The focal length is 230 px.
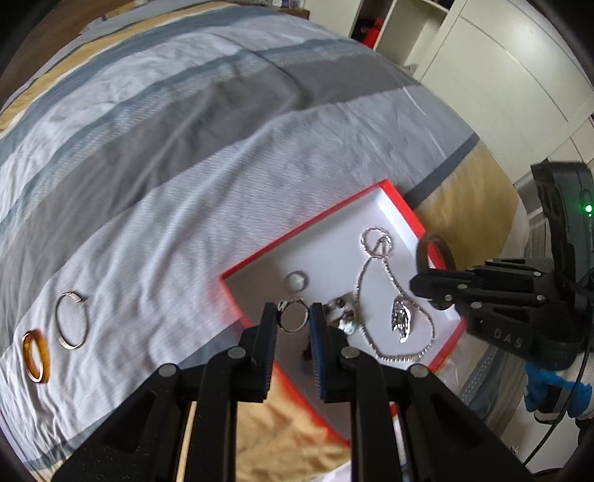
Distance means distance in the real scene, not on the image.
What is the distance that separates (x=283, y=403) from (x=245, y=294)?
0.112 m

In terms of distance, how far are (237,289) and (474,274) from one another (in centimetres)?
20.8

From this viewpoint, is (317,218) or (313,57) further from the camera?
(313,57)

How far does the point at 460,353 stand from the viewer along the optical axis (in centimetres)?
21.1

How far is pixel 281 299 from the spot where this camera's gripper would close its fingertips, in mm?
85

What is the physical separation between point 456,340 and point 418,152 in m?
0.283

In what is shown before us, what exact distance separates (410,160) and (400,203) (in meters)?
0.119

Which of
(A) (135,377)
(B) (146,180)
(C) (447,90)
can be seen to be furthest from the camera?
(C) (447,90)

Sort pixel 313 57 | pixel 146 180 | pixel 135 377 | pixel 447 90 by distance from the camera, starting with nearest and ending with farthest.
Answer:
pixel 135 377 < pixel 146 180 < pixel 313 57 < pixel 447 90

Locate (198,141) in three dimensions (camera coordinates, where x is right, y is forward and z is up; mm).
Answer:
(-123, 251, 139)

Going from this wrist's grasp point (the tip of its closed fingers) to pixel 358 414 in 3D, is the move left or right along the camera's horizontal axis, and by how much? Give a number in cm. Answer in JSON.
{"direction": "right", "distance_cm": 1.7}

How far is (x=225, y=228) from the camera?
226 mm

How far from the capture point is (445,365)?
203 millimetres

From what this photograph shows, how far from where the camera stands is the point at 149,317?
184mm

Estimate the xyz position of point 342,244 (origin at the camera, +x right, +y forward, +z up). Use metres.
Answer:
(0.052, 0.241, 0.006)

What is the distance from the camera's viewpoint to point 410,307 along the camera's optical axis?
235mm

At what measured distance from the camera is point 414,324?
0.230 metres

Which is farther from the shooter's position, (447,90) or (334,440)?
(447,90)

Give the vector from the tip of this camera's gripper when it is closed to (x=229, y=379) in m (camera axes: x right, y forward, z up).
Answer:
(-0.019, -0.071, -0.005)

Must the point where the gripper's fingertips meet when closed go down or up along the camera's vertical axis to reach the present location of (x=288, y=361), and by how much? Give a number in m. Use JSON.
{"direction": "down", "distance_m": 0.070}

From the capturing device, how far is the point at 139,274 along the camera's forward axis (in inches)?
7.69

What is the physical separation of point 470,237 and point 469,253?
2.9cm

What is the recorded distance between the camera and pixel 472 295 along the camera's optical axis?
0.106m

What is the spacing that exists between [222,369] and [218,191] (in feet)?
0.676

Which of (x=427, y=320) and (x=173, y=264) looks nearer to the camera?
(x=173, y=264)

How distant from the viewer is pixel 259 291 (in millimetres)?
212

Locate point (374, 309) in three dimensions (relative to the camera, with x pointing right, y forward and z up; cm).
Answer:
(8.6, 22.7, -6.4)
